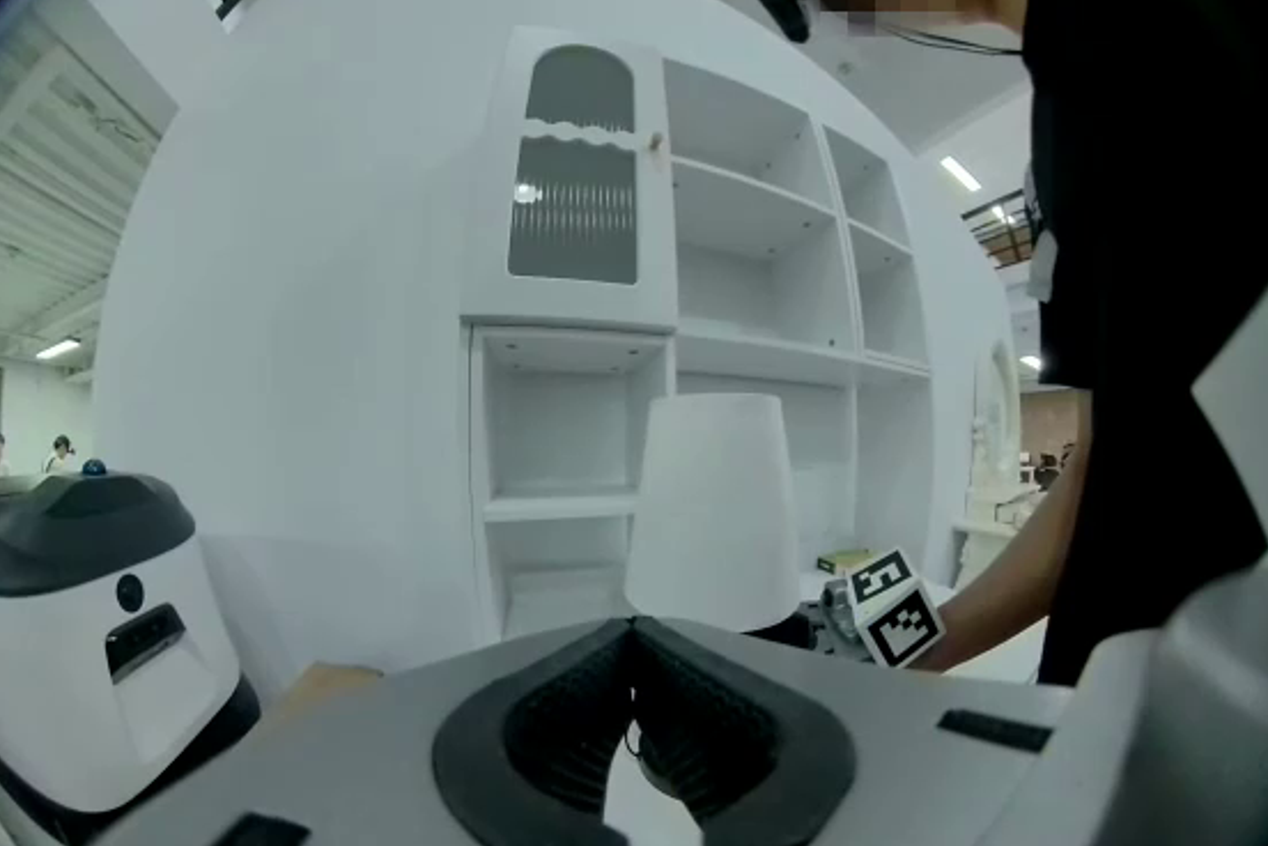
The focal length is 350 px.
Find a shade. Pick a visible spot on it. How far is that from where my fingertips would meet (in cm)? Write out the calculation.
Where the fingertips would meet: pixel (659, 624), depth ≈ 11.0 cm
Shade: pixel (713, 555), depth ≈ 25.1 cm
Forward = object depth - fingertip depth = 25.1 - 11.0 = 14.1 cm
Right of the fingertips ≈ 5.0 cm
Down from the fingertips ≈ 1.4 cm
Distance = √(forward² + right² + down²) = √(14.1² + 5.0² + 1.4²) = 15.0 cm
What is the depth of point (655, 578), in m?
0.27
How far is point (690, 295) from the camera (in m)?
0.73
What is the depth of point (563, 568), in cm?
70.1
